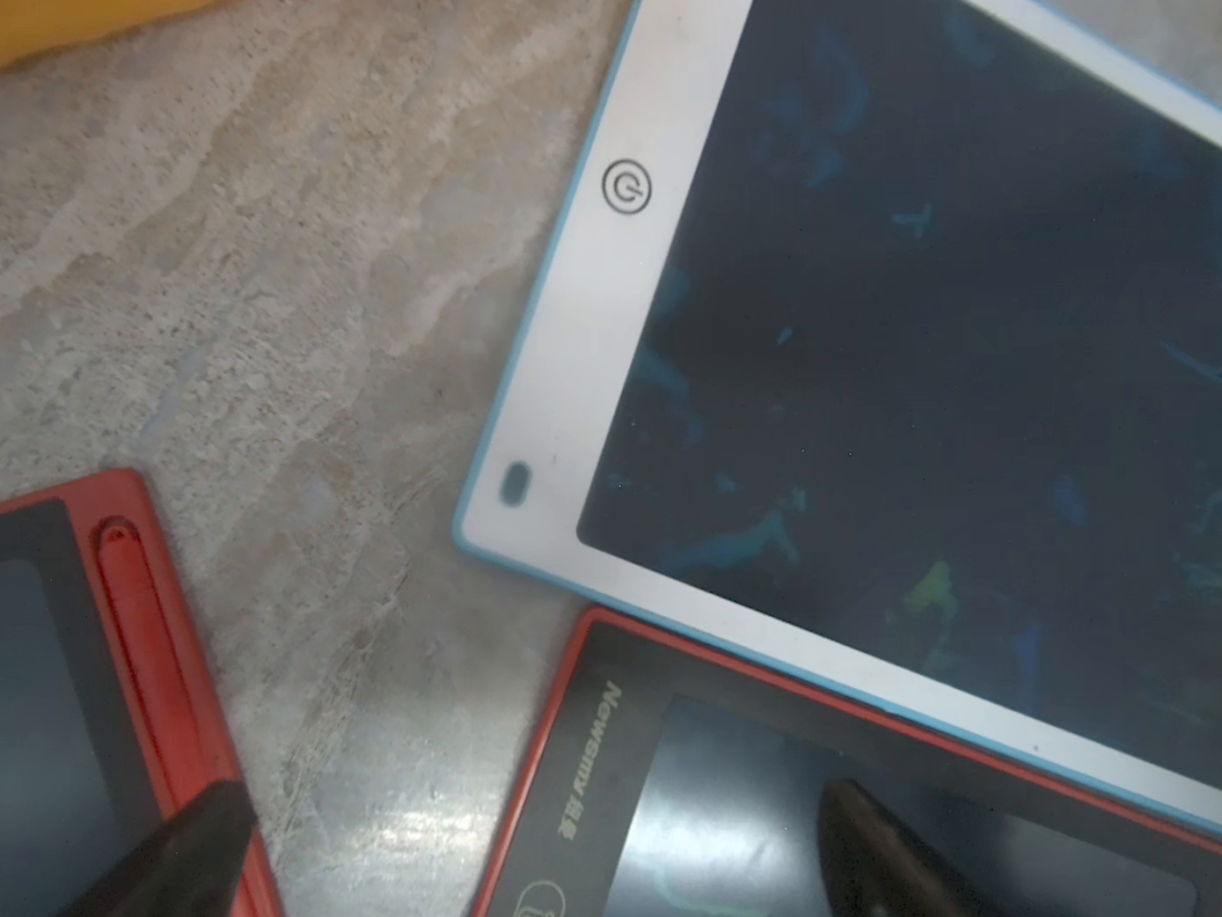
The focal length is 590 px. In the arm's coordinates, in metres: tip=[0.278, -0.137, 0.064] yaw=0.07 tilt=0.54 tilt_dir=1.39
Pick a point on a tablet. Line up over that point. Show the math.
Tablet: at (938, 413)
Spot straight below the gripper: (507, 693)
Error right in the picture ≈ 0.112 m
Error up in the picture ≈ 0.065 m
Picture right, in the arm's axes = (cos(yaw), sin(yaw)) = (cos(0.07), sin(0.07)) = (0.998, 0.070)
Picture up, in the arm's axes = (-sin(yaw), cos(yaw)) = (-0.070, 0.998)
Move = error right · picture right + error up · picture up = 0.112 · (0.998, 0.070) + 0.065 · (-0.070, 0.998) = (0.107, 0.073) m
New position = tip + move = (0.278, -0.137) + (0.107, 0.073) = (0.385, -0.064) m
Distance to move = √(0.107² + 0.073²) = 0.130 m
Lined up before moving (within 0.02 m)? 0.130 ≥ 0.02, so no
